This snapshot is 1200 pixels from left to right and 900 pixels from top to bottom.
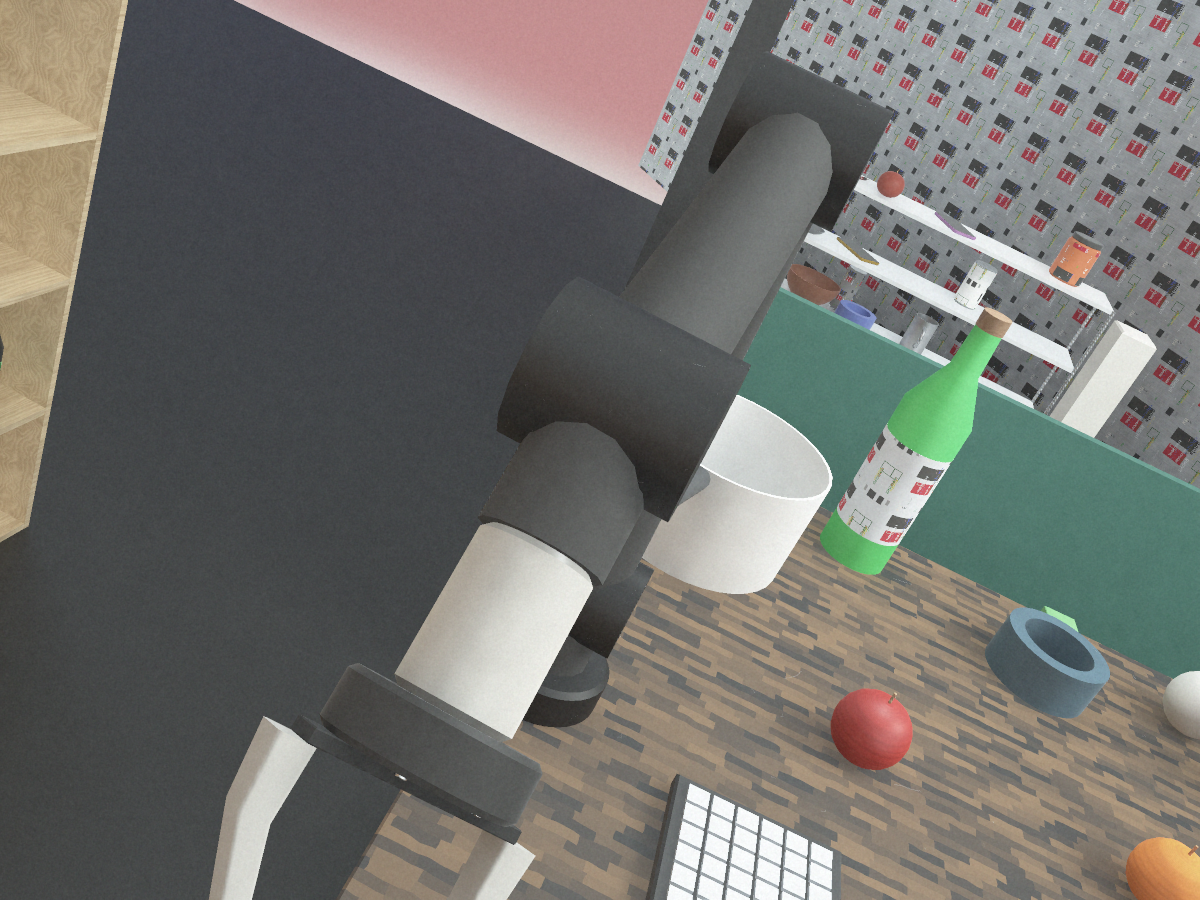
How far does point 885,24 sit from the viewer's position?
184.54 inches

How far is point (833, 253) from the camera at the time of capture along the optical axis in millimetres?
3009

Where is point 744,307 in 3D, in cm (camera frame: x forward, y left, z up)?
(48.6, -6.3, 6.2)

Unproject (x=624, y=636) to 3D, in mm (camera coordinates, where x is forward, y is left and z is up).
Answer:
(932, -20, -156)

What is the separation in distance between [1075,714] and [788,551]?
0.337 m

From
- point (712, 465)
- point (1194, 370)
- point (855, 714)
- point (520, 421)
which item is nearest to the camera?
point (520, 421)

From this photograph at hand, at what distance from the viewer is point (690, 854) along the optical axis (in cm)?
73.1

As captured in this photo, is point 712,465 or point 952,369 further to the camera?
point 712,465

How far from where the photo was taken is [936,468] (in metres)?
1.134

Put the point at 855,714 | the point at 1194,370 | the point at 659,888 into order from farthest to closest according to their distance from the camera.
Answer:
the point at 1194,370 → the point at 855,714 → the point at 659,888

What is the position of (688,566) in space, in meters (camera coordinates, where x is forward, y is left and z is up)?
(1.032, -0.082, -0.108)

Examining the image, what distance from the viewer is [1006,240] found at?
13.529ft

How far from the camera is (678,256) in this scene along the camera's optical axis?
480mm

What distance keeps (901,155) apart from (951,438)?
375.7cm

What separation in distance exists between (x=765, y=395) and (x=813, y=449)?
51.2 centimetres

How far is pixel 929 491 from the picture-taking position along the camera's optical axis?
1154mm

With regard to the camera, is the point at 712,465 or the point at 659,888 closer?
the point at 659,888

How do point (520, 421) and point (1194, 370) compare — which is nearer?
point (520, 421)

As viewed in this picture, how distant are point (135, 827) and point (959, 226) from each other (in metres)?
2.418

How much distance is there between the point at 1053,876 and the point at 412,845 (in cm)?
53.0

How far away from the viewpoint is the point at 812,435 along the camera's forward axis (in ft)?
5.375

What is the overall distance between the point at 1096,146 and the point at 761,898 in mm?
3763

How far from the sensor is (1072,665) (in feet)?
3.782
